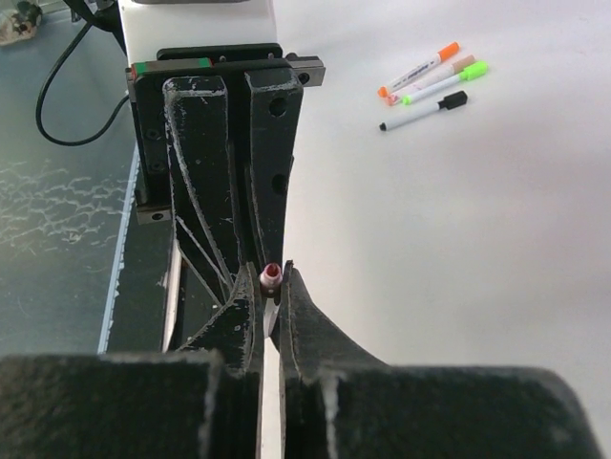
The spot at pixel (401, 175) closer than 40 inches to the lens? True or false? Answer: true
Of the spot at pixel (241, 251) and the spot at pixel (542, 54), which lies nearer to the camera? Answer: spot at pixel (241, 251)
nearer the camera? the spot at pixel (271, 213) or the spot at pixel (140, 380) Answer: spot at pixel (140, 380)
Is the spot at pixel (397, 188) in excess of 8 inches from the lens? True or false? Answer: true
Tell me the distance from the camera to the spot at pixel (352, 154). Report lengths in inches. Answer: 18.8
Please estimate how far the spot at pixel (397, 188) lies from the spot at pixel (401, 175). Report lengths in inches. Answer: 0.7
